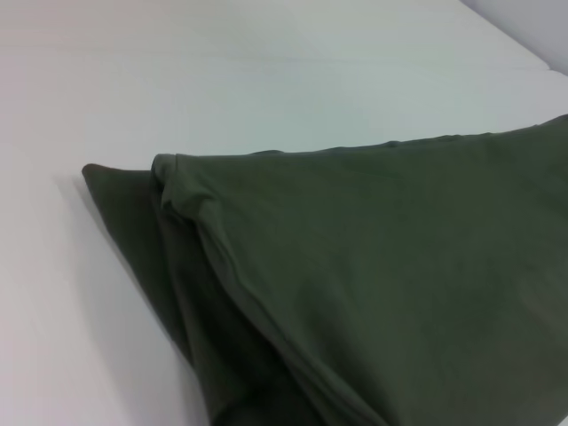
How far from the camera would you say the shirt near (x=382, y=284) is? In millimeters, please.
307 mm
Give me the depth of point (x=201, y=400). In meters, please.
0.229 m
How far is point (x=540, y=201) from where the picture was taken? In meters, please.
0.455 m
